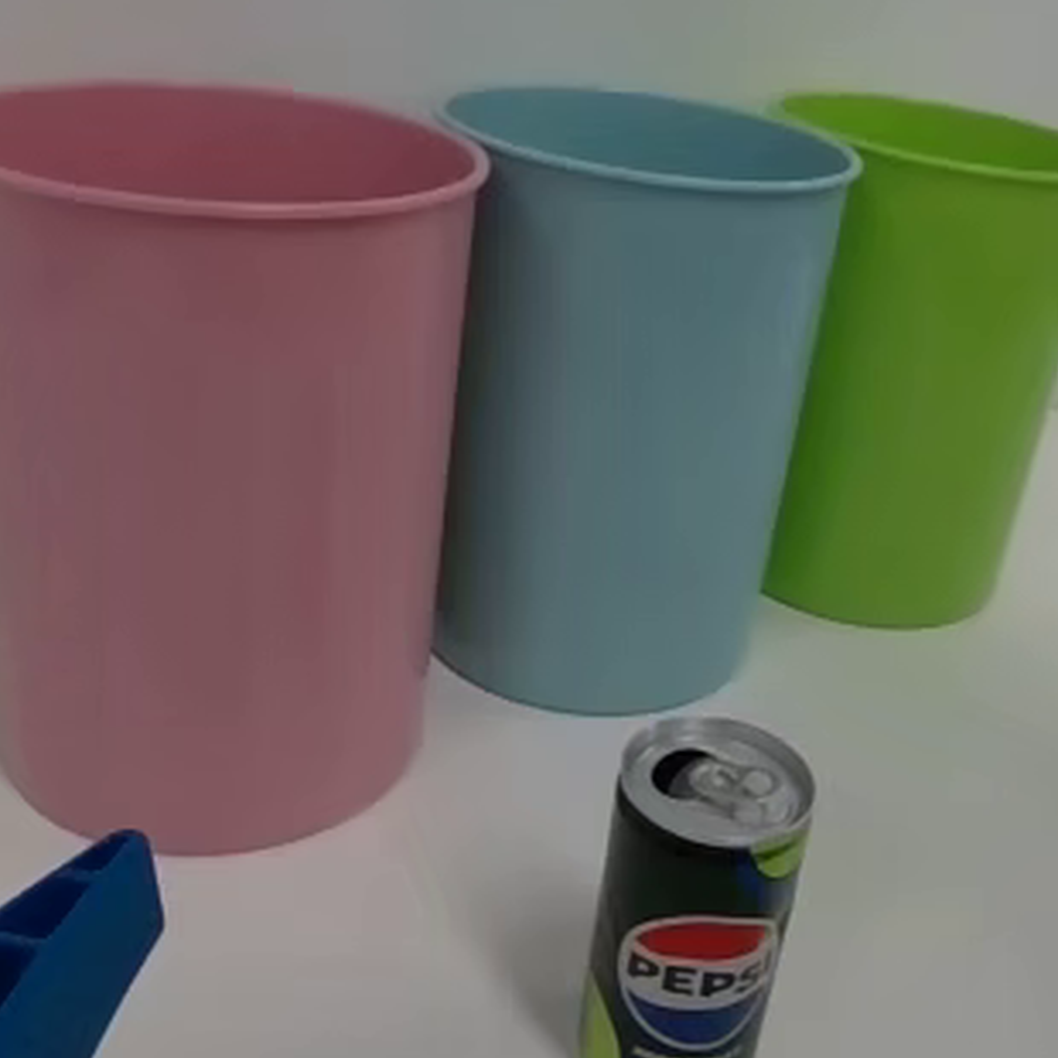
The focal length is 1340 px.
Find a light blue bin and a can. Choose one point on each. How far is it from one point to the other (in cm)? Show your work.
Light blue bin: at (639, 325), depth ≈ 46.8 cm
Can: at (708, 851), depth ≈ 33.4 cm
Offset in the image plane ≈ 14.8 cm
Depth offset = 46.8 - 33.4 = 13.4 cm
Total distance = √(offset in the image plane² + depth offset²) = √(14.8² + 13.4²) = 20.0 cm
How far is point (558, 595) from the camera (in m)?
0.519
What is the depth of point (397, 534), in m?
0.436
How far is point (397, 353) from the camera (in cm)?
39.9
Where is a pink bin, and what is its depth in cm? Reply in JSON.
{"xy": [213, 411], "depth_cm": 37.3}
